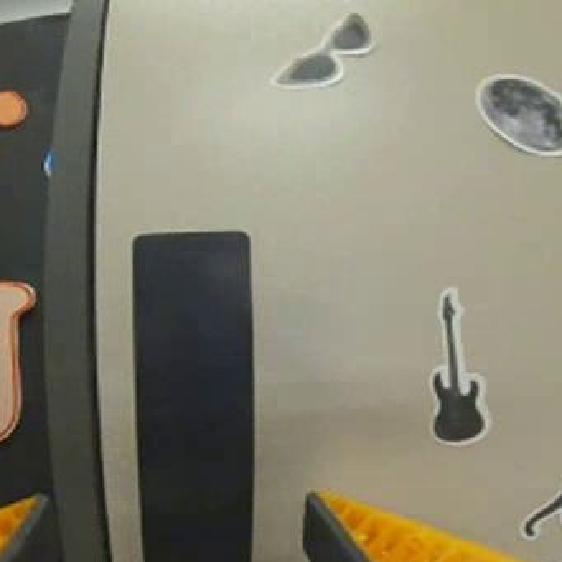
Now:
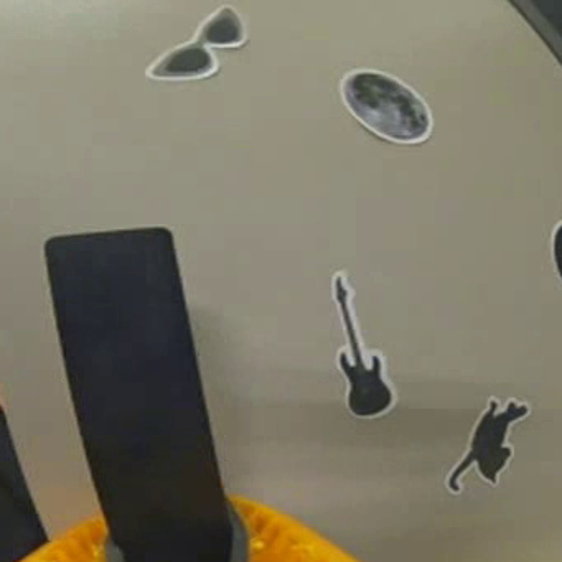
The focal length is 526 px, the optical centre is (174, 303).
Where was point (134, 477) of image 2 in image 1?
moved
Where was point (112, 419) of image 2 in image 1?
moved
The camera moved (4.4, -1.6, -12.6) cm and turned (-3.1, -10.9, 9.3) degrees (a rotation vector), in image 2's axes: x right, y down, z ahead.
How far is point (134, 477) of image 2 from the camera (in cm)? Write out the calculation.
In image 1: it moved, so can't triangulate
Depth ≈ 10.6 cm
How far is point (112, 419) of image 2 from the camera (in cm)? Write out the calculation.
In image 1: it moved, so can't triangulate
Depth ≈ 10.7 cm
